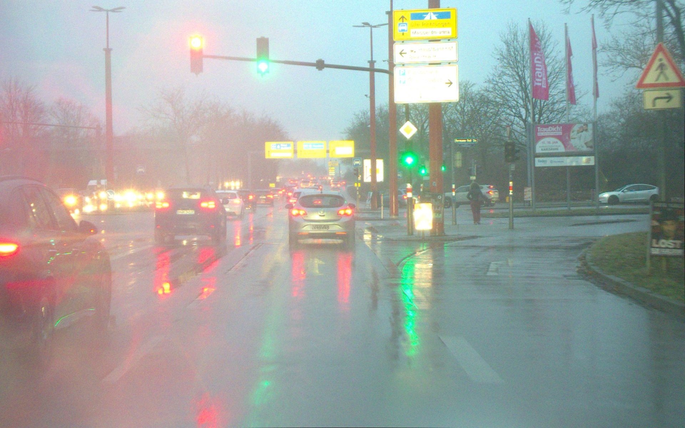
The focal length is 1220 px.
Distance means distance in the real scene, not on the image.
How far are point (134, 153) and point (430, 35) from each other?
3677 cm

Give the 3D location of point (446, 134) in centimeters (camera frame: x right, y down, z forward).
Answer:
(345, -242, 3972)

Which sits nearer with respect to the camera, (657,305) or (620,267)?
(657,305)

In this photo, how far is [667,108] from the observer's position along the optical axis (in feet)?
64.1

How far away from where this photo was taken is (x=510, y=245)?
37795mm

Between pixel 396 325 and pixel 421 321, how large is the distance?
385cm

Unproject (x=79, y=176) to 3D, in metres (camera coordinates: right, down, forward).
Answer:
(-15.12, -1.93, 70.99)

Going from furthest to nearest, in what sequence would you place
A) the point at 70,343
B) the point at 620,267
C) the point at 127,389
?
the point at 620,267
the point at 127,389
the point at 70,343

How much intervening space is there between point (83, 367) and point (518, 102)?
29.0 m

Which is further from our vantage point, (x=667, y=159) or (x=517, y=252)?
(x=517, y=252)

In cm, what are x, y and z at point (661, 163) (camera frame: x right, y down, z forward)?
(516, -74, 1965)

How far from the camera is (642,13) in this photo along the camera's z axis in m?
19.5

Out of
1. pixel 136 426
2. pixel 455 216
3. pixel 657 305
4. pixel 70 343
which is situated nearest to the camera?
pixel 136 426

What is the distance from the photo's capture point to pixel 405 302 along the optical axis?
36.2 metres

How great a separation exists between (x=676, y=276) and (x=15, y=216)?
1299 cm

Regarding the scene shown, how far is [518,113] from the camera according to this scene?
37.5 m

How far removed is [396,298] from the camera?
36.2 metres

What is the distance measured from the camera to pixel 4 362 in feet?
28.4

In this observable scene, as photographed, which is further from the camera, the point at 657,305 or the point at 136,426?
the point at 657,305

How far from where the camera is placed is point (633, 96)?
19617mm

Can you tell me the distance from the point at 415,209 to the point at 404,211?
0.34 meters

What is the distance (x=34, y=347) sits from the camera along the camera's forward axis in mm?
8716

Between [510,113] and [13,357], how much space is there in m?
30.2
